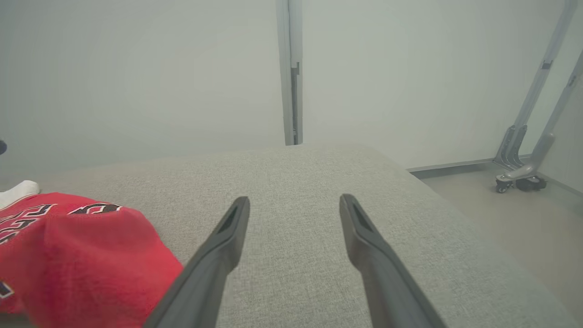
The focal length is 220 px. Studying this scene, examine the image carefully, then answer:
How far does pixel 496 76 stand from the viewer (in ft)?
2.724

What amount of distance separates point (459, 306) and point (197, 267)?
0.756 ft

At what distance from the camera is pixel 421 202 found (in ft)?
1.040

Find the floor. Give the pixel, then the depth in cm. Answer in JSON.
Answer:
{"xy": [501, 214], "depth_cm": 82.7}

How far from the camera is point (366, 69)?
2.420 feet

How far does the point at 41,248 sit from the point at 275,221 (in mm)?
198

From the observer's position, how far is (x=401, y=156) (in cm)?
94.8

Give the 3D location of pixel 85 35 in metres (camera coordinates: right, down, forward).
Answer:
(-0.535, -0.384, 0.560)

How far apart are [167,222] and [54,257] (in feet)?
0.476

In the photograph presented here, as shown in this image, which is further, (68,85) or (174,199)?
(68,85)

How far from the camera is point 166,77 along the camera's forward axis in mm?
645

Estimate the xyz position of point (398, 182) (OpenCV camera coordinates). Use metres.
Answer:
(0.173, 0.000, 0.360)

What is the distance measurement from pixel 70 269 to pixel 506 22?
1.219 metres

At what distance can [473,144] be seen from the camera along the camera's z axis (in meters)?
0.987

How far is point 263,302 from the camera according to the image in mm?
197

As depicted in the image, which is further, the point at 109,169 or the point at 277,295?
the point at 109,169

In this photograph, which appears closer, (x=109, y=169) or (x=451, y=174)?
(x=109, y=169)

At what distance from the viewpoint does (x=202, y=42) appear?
61.8 centimetres
